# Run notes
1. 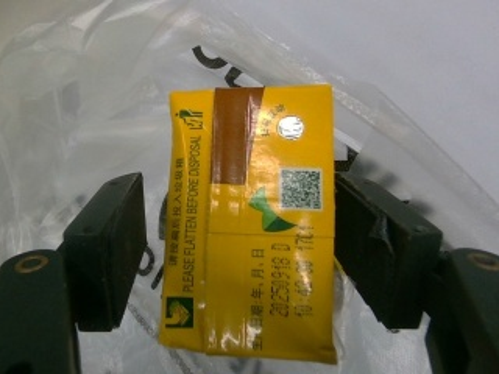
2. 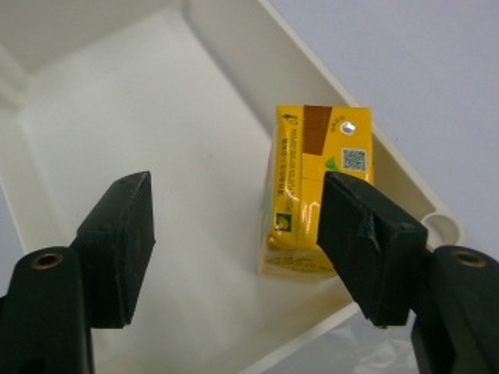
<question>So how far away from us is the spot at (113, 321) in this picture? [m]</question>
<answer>0.071 meters.</answer>
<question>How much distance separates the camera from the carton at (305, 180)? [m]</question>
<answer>0.136 meters.</answer>
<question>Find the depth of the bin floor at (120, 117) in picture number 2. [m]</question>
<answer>0.266 meters.</answer>
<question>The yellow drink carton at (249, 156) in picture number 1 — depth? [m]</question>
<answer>0.081 meters.</answer>
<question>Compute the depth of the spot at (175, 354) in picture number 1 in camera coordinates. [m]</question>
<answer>0.171 meters.</answer>
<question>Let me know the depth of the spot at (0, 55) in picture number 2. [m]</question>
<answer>0.245 meters.</answer>
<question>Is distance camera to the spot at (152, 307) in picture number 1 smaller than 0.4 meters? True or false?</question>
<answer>True.</answer>
